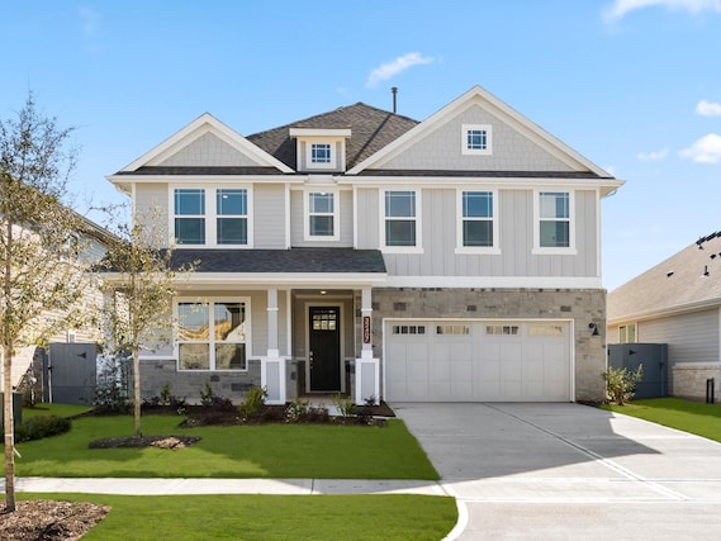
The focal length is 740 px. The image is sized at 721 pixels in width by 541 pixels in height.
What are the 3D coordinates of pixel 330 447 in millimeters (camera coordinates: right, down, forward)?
(-503, 2934, 12251)

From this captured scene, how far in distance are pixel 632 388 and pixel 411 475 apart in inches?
515

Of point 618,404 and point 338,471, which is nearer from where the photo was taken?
point 338,471

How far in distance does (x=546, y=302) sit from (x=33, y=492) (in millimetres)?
13716

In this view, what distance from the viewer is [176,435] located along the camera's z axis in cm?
1347

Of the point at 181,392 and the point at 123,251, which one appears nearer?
the point at 123,251

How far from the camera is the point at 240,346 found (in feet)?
62.0

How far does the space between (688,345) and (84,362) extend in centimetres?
1756

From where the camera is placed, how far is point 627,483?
1004 centimetres

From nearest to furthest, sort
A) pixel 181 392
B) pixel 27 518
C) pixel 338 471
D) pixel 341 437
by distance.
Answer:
pixel 27 518 < pixel 338 471 < pixel 341 437 < pixel 181 392

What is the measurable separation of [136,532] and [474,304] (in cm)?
1318

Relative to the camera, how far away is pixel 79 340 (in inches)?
970

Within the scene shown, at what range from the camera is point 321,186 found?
19.5 meters

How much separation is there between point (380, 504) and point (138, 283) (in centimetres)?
680

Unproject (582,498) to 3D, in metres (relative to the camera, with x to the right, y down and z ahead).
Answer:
(2.74, 2.82, 9.13)

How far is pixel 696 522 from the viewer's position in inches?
318

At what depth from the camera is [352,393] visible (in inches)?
742

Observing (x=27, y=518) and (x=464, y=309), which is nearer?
(x=27, y=518)

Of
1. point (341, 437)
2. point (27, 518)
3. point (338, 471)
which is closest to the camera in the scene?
point (27, 518)

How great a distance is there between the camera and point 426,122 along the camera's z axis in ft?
64.6

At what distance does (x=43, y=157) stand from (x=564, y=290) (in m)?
14.4

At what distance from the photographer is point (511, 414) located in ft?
55.1

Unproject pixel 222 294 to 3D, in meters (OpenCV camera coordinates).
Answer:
(-3.52, 0.61, 18.88)
